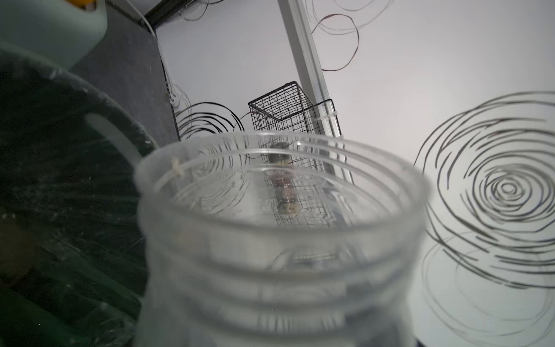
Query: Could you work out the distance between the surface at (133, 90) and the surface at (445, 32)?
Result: 68.0 cm
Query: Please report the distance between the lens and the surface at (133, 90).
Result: 47.1 cm
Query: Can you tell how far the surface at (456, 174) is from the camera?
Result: 39.2 cm
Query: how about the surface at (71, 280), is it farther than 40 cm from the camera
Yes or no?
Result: No
